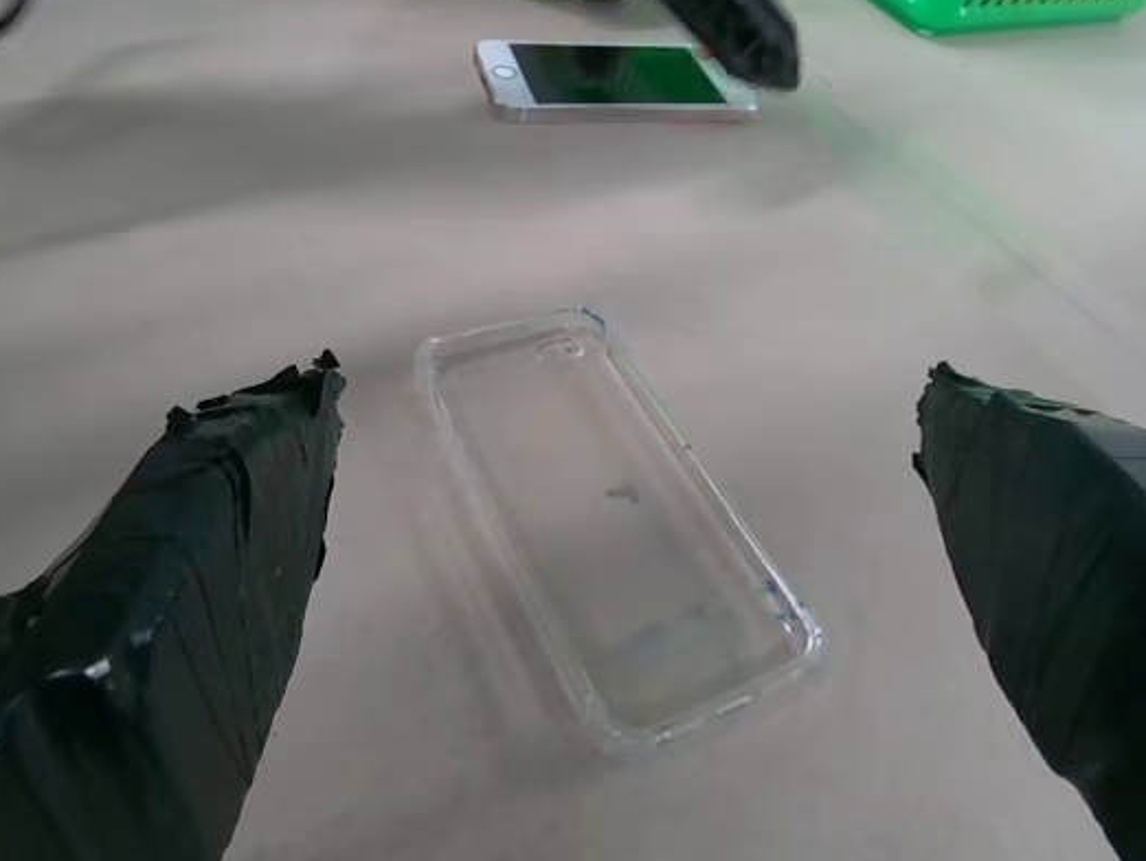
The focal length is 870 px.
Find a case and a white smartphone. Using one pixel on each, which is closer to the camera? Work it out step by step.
Case: at (620, 526), depth: about 21.6 cm
White smartphone: at (615, 75), depth: about 36.2 cm
Compare the depths: 21.6 < 36.2
Closer to the camera: case
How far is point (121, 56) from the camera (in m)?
0.33
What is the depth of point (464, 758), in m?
0.17
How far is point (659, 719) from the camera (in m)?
0.18
